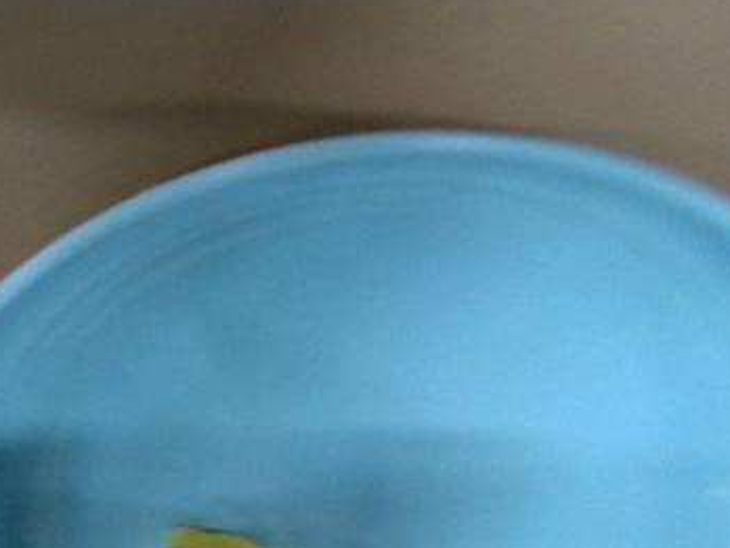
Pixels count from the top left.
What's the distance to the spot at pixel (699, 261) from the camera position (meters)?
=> 0.15
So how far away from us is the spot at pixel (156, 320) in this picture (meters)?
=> 0.14
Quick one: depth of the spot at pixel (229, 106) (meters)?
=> 0.14
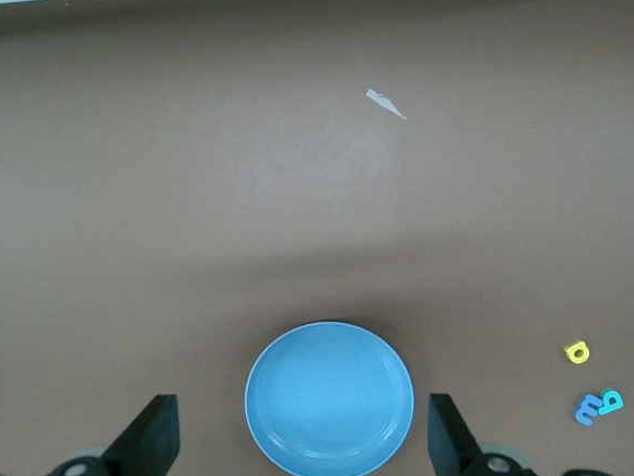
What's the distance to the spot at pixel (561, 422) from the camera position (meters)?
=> 0.51
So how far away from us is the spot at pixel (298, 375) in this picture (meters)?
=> 0.51
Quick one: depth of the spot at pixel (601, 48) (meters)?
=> 0.47
